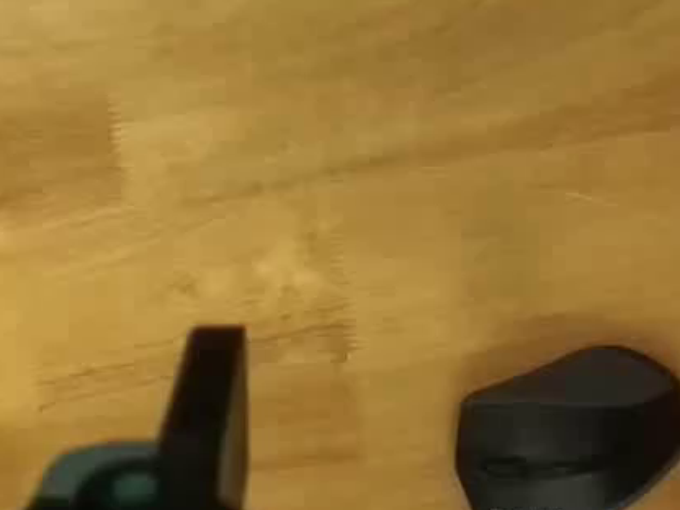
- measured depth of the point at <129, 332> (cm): 50.6
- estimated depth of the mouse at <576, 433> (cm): 49.1
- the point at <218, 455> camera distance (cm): 12.6
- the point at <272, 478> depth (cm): 52.1
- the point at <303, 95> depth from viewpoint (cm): 49.5
